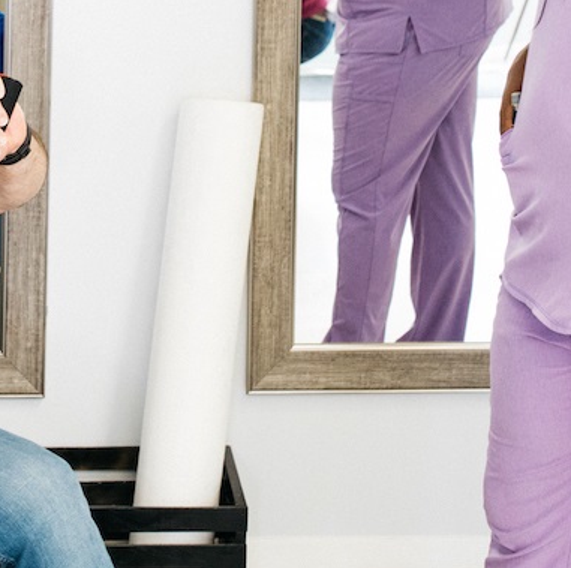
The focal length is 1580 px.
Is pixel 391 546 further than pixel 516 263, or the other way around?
pixel 391 546

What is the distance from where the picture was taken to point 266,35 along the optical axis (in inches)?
109

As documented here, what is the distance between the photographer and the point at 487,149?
290 cm

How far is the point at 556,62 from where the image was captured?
5.98 ft

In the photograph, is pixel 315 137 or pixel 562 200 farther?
pixel 315 137

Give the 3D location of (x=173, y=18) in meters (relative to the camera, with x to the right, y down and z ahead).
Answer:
(-0.20, -0.47, 2.78)

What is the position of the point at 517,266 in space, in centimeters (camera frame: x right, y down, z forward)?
(28, -2, 195)

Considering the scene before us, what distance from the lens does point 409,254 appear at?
2.91 meters

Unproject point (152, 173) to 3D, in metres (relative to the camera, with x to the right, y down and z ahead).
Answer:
(-0.24, -0.20, 2.82)

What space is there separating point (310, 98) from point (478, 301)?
0.49m

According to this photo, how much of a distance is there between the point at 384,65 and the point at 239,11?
0.91ft

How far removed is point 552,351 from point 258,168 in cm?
101

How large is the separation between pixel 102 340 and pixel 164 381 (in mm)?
199

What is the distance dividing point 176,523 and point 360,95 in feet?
2.69

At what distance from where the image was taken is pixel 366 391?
296 centimetres

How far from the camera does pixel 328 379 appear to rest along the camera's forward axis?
294 centimetres

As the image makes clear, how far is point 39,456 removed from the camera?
2.18 meters

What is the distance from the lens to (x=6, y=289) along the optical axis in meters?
2.82

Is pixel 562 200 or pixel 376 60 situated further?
pixel 376 60

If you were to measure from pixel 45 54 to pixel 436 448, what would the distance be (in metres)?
1.03

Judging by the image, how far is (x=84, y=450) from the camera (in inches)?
113
